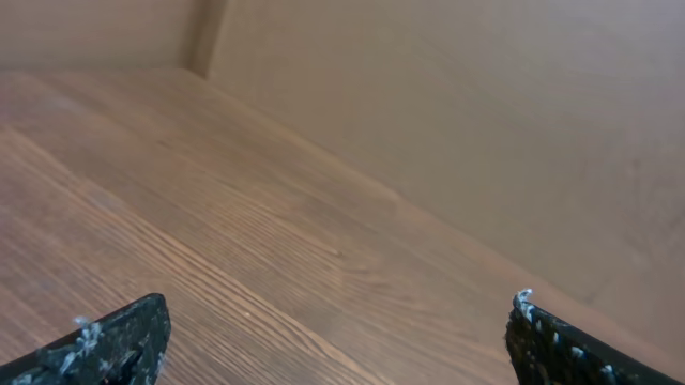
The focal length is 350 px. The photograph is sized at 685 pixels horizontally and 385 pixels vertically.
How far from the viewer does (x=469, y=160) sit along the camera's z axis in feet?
1.918

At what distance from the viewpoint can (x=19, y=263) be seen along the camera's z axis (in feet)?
0.810

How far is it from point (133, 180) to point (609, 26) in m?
0.634

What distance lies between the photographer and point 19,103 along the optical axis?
1.289 feet

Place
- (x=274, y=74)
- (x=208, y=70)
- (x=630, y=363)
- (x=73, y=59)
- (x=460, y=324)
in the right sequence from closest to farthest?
(x=630, y=363)
(x=460, y=324)
(x=73, y=59)
(x=274, y=74)
(x=208, y=70)

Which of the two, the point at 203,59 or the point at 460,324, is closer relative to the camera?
the point at 460,324

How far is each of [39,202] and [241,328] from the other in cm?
20.6

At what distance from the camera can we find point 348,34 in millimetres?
586

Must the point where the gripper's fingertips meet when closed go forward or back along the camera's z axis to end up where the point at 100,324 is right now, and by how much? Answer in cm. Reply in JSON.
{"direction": "back", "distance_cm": 2.3}

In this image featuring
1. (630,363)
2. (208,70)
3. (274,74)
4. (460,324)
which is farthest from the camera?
(208,70)

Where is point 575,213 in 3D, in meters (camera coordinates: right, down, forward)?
(0.374, 0.033, 0.557)

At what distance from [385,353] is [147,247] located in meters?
0.234

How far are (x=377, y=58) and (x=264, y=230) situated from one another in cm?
36.1

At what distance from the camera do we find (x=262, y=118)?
65.5cm

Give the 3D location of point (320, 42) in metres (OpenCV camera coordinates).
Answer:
(-0.041, -0.263, 0.605)

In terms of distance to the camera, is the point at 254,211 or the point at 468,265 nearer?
the point at 254,211

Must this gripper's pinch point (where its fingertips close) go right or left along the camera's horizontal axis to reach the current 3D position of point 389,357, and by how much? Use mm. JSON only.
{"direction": "right", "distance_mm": 42}

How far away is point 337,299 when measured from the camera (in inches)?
13.72

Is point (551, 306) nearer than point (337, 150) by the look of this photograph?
Yes

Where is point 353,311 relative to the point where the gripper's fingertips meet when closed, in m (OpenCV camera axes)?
(0.011, 0.084, 0.250)

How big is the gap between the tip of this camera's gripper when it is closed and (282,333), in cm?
21.8

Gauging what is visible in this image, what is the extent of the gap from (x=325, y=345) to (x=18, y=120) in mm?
399

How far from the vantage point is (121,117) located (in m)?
0.455

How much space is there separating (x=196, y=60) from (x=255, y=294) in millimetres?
569

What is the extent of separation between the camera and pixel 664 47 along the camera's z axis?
1.508 feet

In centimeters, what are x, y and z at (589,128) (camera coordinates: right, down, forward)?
(36.7, -9.6, 51.5)

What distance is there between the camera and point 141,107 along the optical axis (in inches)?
19.60
